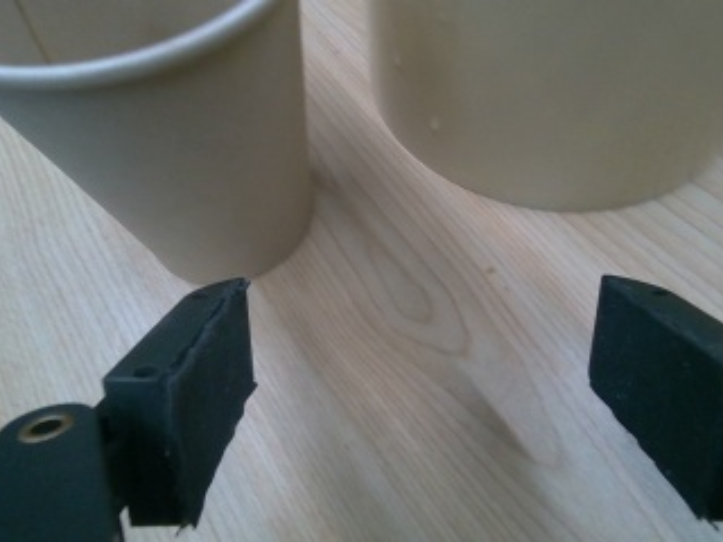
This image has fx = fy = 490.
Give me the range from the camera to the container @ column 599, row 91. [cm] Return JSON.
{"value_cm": 11.2}
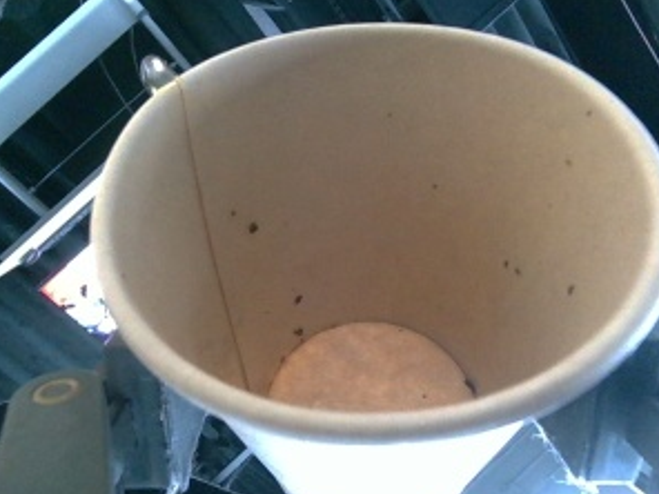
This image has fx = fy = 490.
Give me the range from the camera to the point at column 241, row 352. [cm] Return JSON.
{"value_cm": 12.6}
